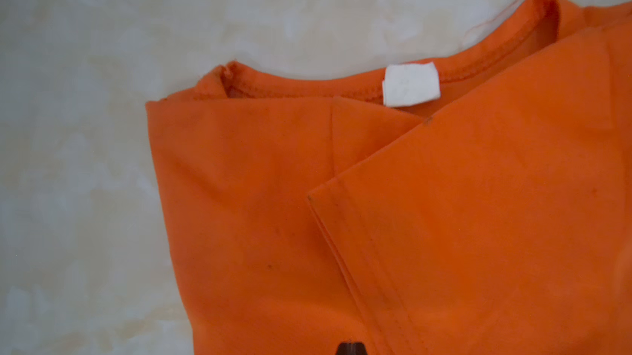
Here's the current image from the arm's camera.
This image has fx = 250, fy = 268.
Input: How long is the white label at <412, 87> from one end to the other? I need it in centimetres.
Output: 2.8 centimetres
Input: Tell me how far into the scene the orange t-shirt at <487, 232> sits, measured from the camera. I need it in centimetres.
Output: 12.8 centimetres
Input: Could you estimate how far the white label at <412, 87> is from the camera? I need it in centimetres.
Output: 12.4 centimetres
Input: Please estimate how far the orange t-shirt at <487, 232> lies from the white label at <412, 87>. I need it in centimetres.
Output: 7.7 centimetres
